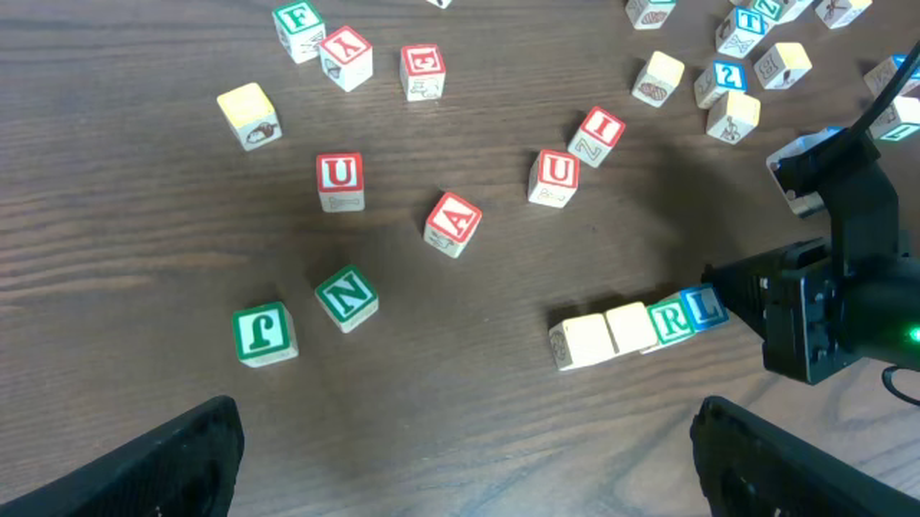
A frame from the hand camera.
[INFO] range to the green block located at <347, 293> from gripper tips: 20.7 centimetres.
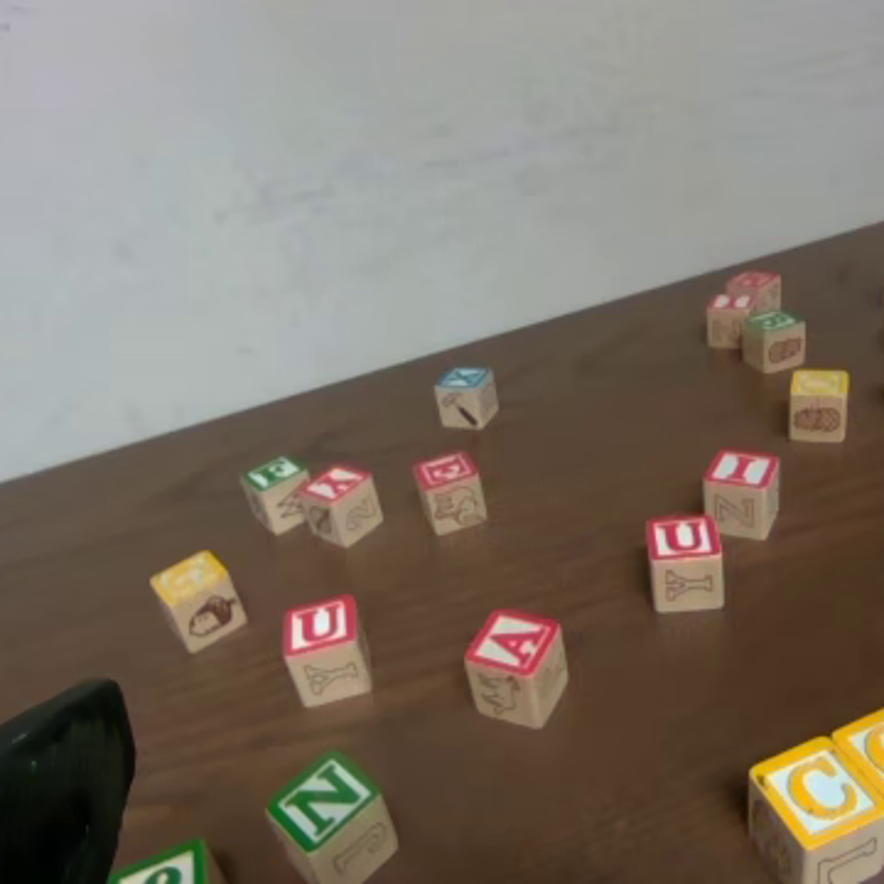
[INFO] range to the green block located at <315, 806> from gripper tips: 19.1 centimetres.
